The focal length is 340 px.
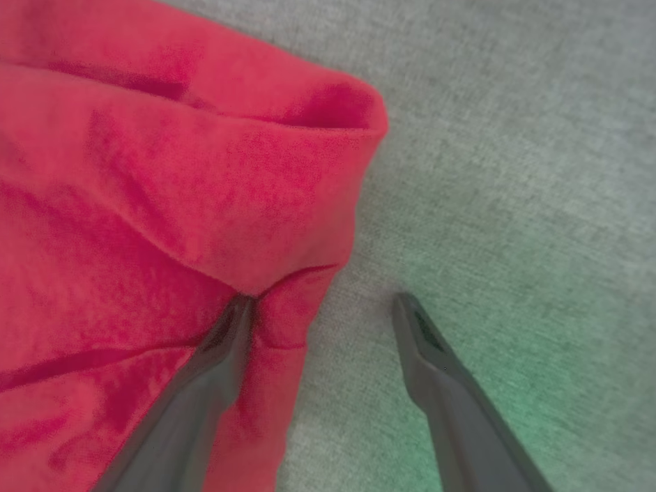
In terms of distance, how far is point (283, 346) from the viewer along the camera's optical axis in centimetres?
9.7

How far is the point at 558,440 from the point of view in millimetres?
93

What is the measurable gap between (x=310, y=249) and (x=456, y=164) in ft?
0.14

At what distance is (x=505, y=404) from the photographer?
0.307ft

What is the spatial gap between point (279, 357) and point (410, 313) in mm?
39

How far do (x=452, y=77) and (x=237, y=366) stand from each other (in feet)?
0.30

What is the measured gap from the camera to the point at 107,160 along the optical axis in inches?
3.61

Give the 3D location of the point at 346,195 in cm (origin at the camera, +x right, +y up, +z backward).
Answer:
(0.5, 1.3, -8.7)

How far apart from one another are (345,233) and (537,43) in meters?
0.07

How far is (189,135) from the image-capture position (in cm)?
8.8

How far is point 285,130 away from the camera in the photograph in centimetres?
8.4

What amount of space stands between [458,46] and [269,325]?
88 mm

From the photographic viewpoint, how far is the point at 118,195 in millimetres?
93

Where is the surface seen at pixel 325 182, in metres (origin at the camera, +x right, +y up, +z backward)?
(-0.001, 0.015, -0.084)

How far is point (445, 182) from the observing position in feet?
0.29

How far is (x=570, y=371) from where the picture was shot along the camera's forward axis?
0.09m

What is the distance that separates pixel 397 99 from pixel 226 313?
72 millimetres

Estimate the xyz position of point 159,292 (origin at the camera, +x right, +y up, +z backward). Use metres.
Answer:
(-0.051, -0.014, -0.101)
